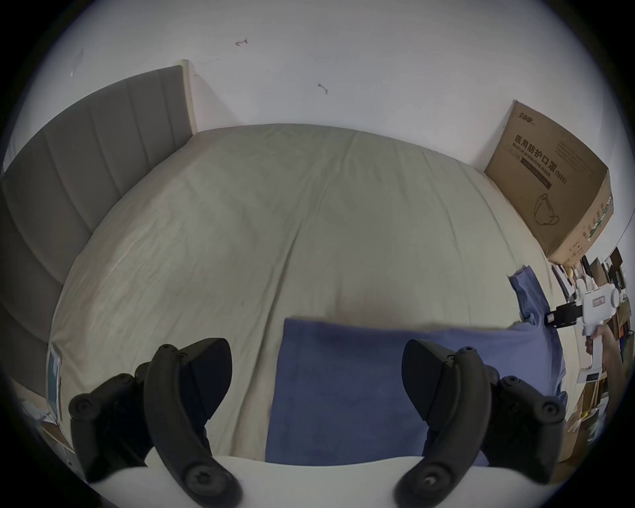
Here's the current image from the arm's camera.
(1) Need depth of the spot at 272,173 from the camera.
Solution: 37.1 cm
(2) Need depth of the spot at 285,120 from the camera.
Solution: 64.9 cm
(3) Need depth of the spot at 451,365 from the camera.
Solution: 5.3 cm
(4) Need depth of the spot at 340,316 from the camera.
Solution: 20.0 cm
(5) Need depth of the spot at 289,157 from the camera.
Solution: 42.9 cm
